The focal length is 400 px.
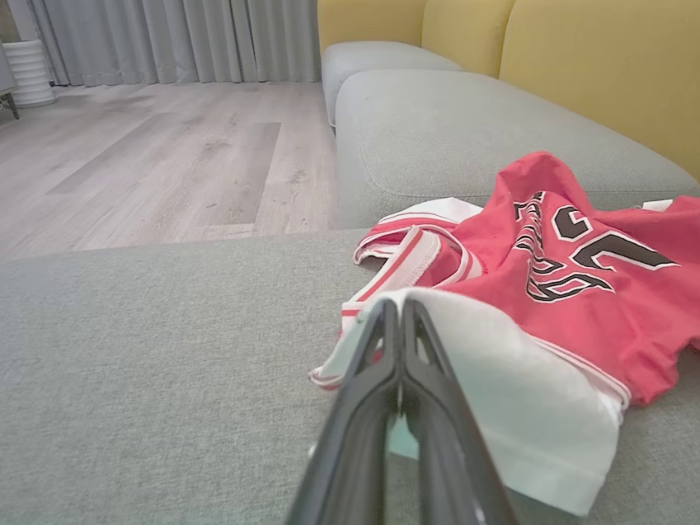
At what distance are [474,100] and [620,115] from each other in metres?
0.322

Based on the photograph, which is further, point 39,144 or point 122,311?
point 39,144

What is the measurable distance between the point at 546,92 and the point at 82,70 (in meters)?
3.453

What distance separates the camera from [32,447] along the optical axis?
7.47 inches

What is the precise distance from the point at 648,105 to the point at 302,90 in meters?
2.629

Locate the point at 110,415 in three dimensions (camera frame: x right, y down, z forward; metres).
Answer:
(-0.115, 0.074, 0.201)

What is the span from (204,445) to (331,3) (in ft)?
9.147

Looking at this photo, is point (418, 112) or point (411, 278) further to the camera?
point (418, 112)

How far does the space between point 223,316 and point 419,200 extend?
0.346 metres

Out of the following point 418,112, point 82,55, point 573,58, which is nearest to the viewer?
point 418,112

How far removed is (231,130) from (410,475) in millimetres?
2150

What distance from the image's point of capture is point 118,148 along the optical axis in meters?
1.877

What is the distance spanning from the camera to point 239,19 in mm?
3140

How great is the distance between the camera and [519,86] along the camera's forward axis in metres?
1.308

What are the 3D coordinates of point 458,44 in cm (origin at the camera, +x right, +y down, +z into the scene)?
(49.3, -99.9, 182.0)

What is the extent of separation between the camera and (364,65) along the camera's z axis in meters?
1.624

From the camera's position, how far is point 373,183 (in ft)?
1.938

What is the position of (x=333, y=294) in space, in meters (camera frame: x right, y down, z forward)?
(-0.011, 0.022, 0.274)

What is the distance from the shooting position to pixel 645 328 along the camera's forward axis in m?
0.206

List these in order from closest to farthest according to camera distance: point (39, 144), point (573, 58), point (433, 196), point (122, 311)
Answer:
point (122, 311), point (433, 196), point (573, 58), point (39, 144)

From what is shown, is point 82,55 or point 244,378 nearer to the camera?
point 244,378

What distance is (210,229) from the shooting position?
3.908 ft

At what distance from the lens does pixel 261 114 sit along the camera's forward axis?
2.396m
